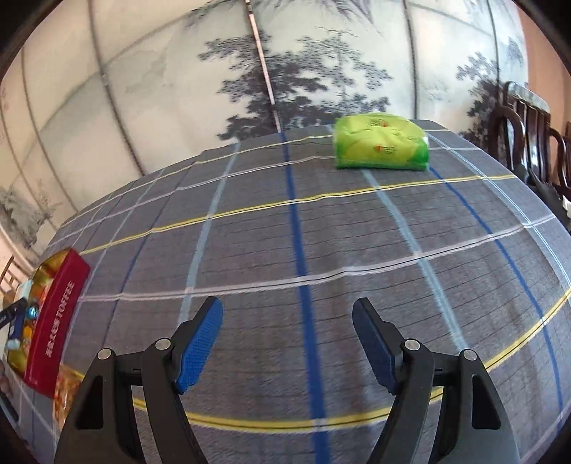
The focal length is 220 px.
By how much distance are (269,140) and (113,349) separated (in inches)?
18.02

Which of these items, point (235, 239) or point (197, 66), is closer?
point (235, 239)

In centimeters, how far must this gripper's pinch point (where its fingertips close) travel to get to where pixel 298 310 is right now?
3.1

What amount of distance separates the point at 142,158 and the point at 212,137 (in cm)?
27.0

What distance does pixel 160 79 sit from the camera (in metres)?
0.43

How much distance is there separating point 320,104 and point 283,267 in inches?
22.22

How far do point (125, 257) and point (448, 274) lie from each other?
375mm

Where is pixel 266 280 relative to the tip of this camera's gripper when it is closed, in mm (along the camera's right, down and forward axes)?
(-18, -4, 52)

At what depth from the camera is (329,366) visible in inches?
4.79

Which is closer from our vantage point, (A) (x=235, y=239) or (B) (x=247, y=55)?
(A) (x=235, y=239)

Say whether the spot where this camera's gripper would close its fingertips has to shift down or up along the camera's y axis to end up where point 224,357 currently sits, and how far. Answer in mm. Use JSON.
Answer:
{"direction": "down", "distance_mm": 46}

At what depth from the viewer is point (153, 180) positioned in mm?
439

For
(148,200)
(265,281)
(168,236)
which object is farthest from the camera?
(148,200)

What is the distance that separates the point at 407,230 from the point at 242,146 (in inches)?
15.36

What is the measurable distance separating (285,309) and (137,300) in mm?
160

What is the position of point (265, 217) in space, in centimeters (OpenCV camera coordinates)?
(-2.4, -2.7, 24.2)

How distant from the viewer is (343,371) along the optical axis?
0.12 m

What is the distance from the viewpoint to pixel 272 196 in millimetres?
270

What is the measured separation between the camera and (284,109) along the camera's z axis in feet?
1.78

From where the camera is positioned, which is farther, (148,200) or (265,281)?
(148,200)

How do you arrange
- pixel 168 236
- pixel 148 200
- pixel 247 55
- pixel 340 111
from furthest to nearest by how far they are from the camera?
pixel 340 111 → pixel 247 55 → pixel 148 200 → pixel 168 236

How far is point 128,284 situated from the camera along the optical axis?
8.14 inches

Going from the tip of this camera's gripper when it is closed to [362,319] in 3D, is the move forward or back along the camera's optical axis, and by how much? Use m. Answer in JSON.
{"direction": "back", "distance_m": 0.035}

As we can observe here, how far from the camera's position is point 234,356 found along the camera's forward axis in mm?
137

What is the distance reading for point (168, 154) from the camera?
1.982 feet

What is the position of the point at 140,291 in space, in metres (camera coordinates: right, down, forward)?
(-0.160, 0.054, 0.197)

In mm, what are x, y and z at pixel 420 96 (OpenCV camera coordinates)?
(466, -507, 536)
